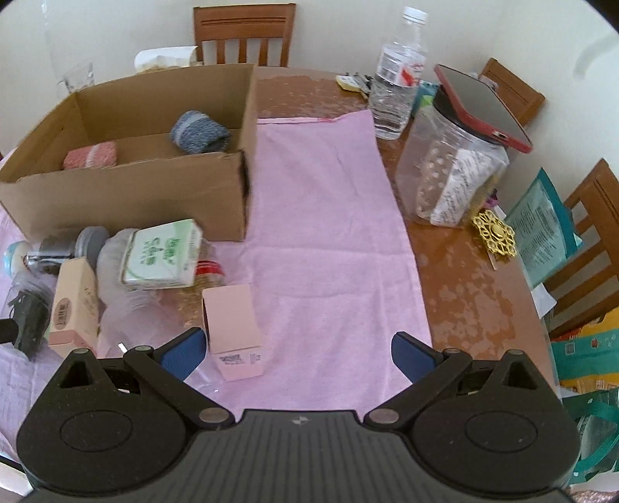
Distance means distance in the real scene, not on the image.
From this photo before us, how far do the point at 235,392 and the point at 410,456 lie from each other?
0.583 ft

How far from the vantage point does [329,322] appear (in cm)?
23.5

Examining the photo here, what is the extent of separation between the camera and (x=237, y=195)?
22.0 cm

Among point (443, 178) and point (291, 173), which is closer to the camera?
point (443, 178)

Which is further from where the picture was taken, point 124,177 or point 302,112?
point 302,112

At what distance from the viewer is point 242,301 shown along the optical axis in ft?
0.50

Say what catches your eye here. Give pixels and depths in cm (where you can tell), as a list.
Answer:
- red phone [483, 106]: 19.3 cm
- clear tub [448, 170]
- small pink box [231, 329]: 14.4 cm
- water bottle [394, 85]

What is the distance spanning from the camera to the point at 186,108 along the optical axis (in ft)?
1.11

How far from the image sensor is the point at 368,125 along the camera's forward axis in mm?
393

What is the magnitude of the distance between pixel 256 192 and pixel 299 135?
0.14m

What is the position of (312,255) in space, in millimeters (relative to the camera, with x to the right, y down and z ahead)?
(12, -10, 270)

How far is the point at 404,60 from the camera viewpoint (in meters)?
0.29

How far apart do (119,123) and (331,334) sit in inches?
16.46

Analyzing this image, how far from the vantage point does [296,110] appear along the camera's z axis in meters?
0.44

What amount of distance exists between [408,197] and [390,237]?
0.07 meters

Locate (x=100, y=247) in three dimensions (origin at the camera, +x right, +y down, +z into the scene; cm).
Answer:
(-17.8, -1.7, 21.4)

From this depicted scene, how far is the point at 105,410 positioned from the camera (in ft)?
0.16

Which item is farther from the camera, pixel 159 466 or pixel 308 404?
pixel 308 404
